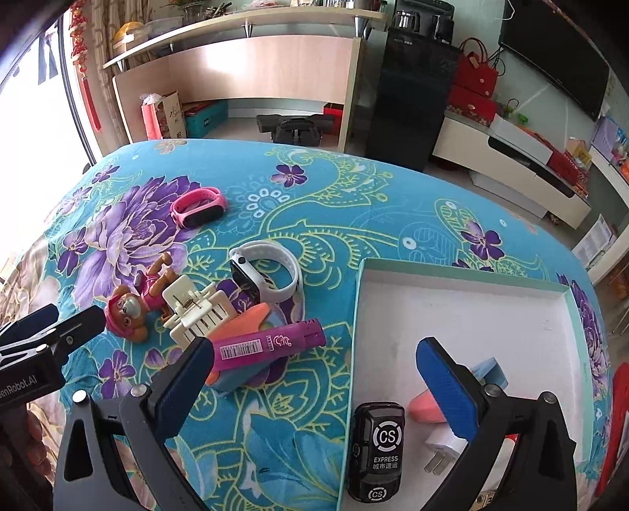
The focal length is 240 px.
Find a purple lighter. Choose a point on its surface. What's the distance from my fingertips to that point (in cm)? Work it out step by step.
Where the fingertips would meet: pixel (315, 336), depth ≈ 12.9 cm
Purple lighter: pixel (295, 337), depth ≈ 14.8 cm
Ahead = object depth - fingertip depth = 14.8 - 12.9 = 1.9 cm
Right of the fingertips ≈ -1.2 cm
Down from the fingertips ≈ 0.6 cm
Straight-line distance = √(ahead² + right² + down²) = √(1.9² + (-1.2)² + 0.6²) = 2.3 cm
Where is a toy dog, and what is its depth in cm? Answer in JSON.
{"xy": [125, 311], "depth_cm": 13.7}
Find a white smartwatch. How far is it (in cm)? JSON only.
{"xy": [245, 275], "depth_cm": 16.9}
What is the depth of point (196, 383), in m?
0.08
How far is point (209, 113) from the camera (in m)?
1.18
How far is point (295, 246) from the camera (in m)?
0.22
